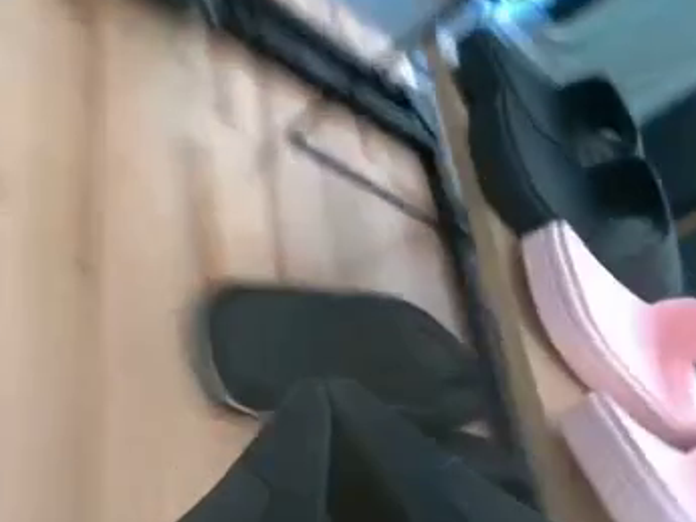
The range from the camera to the spot at (666,351) is 37.9 centimetres.
The spot at (666,351) and the spot at (684,317) sit about 3.8 centimetres from each other.
As for the spot at (684,317) and the spot at (592,47), the farther away is the spot at (592,47).
The estimated depth of the spot at (61,252) from the camera is 30.4 centimetres.
As for the spot at (412,520) and the spot at (497,45), the farther away is the spot at (497,45).
